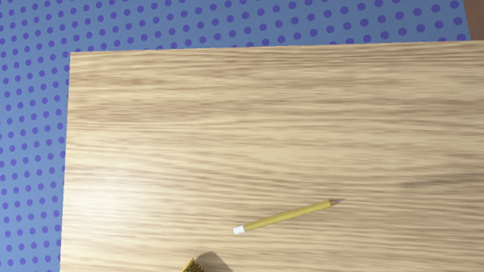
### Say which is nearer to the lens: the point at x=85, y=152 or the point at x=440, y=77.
The point at x=440, y=77 is nearer the lens.

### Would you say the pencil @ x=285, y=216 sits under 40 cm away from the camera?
Yes

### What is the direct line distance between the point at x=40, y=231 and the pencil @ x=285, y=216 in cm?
roughly 30.7 cm

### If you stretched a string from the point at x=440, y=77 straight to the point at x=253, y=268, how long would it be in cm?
About 28.5 cm.

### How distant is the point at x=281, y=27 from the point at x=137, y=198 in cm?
The distance is about 26.1 cm.

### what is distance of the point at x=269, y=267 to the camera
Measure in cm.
Maybe 27.4 cm.

